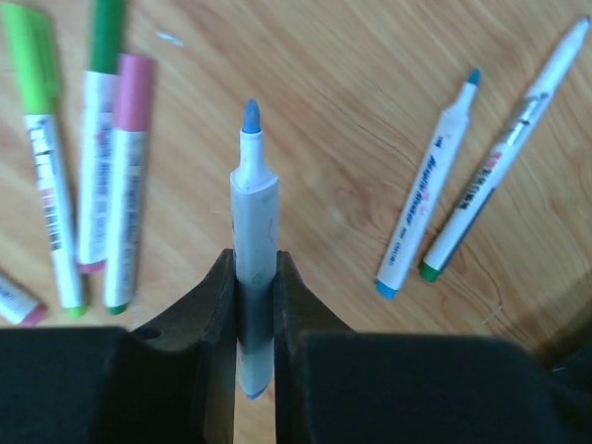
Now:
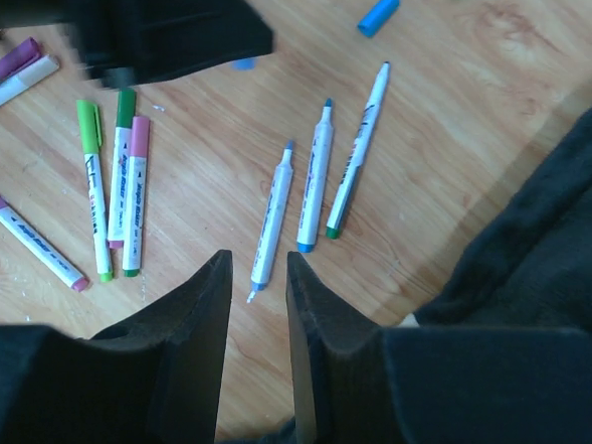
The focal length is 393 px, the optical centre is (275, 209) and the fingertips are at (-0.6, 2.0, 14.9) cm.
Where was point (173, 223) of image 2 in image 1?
[187, 236]
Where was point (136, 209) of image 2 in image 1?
[128, 218]
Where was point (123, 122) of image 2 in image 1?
[102, 63]
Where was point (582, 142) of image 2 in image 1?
out of view
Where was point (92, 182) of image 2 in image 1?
[48, 167]
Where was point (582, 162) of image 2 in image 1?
out of view
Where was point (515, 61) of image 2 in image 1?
out of view
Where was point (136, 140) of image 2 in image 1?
[128, 101]
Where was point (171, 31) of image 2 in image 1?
out of view
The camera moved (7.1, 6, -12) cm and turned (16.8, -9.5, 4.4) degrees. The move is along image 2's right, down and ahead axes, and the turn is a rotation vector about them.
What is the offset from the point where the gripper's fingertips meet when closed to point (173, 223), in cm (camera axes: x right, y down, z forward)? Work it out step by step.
In image 1: (187, 236)
Lens distortion: small
Corrected for the turn = (187, 236) rotated by (-16.8, 9.5, -4.4) degrees = (257, 360)
Disparity in y = 360 − 223 = 137 px
Pixels from centre = 360 − 209 = 151 px
Depth = (focal length × move down − pixels from centre × move ahead) ÷ disparity = (393 × 6 − 151 × (-12)) ÷ 137 = (2358 − (-1812)) ÷ 137 = 4170 ÷ 137 = 30.4 cm
Right of the camera = (x − centre x) × depth ÷ focal length = (173 − 275) × 30.4 ÷ 393 = -7.9 cm
Down from the camera = (y − centre y) × depth ÷ focal length = (223 − 209) × 30.4 ÷ 393 = 1.1 cm
Offset = (right, down, depth) − fingertips = (-7.9, 1.1, 30.4) − (-0.6, 2.0, 14.9) = (-7.3, -0.9, 15.5) cm
If I closed now, would that point be between the fingertips? no
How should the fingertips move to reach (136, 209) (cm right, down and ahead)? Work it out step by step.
In image 1: (128, 218)
Lens distortion: small
Corrected for the turn = (128, 218) rotated by (-16.8, 9.5, -4.4) degrees = (199, 344)
Disparity in y = 344 − 209 = 135 px
Pixels from centre = 344 − 209 = 135 px
Depth = (focal length × move down − pixels from centre × move ahead) ÷ disparity = (393 × 6 − 135 × (-12)) ÷ 135 = (2358 − (-1620)) ÷ 135 = 3978 ÷ 135 = 29.5 cm
Right of the camera = (x − centre x) × depth ÷ focal length = (136 − 275) × 29.5 ÷ 393 = -10.4 cm
Down from the camera = (y − centre y) × depth ÷ focal length = (209 − 209) × 29.5 ÷ 393 = 0.0 cm
Offset = (right, down, depth) − fingertips = (-10.4, 0.0, 29.5) − (-0.6, 2.0, 14.9) = (-9.8, -2.0, 14.6) cm
If I closed now, would that point be between the fingertips? no
